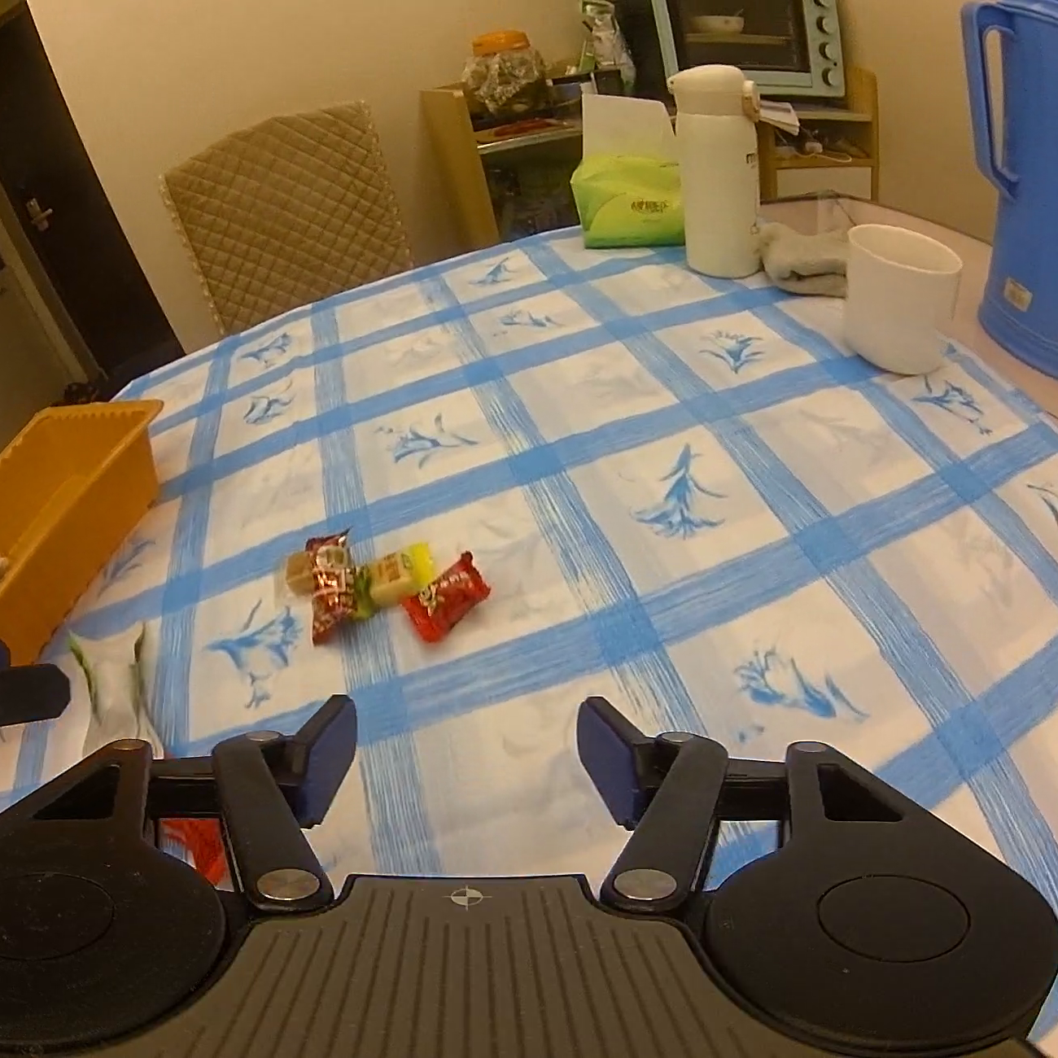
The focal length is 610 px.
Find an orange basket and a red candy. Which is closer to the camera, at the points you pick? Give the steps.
Orange basket: pixel (35, 501), depth ~ 45.6 cm
Red candy: pixel (442, 604), depth ~ 26.9 cm
Compare the depths: 26.9 < 45.6
Closer to the camera: red candy
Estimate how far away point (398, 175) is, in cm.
115.6
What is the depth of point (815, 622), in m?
0.231
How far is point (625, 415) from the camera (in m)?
0.350
